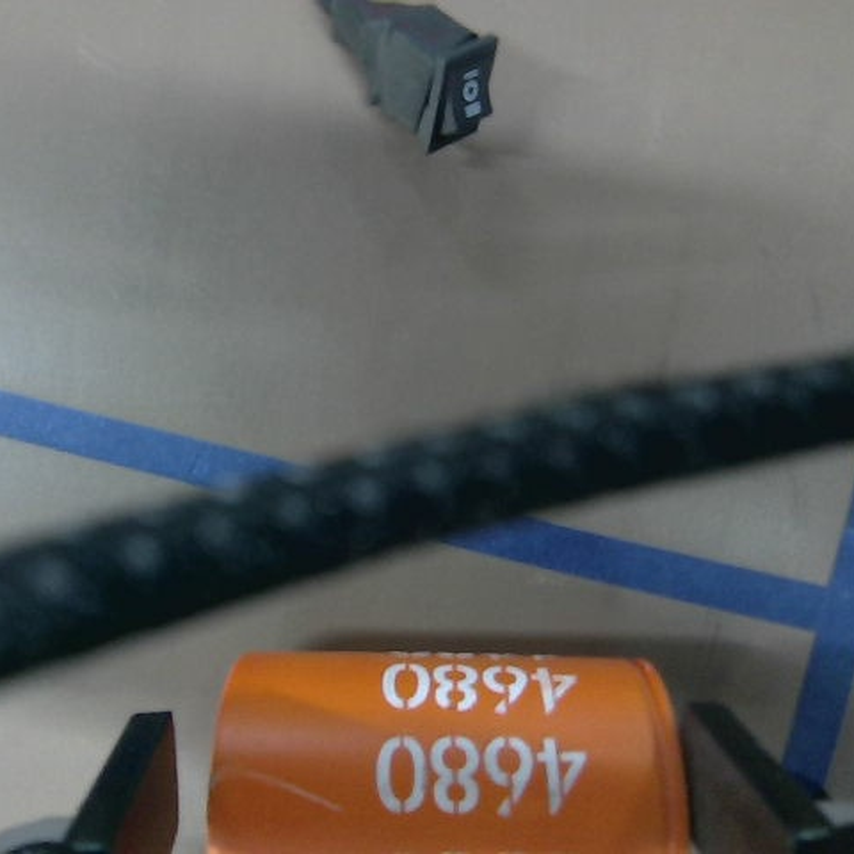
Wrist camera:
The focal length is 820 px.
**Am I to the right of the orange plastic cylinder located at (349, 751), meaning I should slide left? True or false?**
True

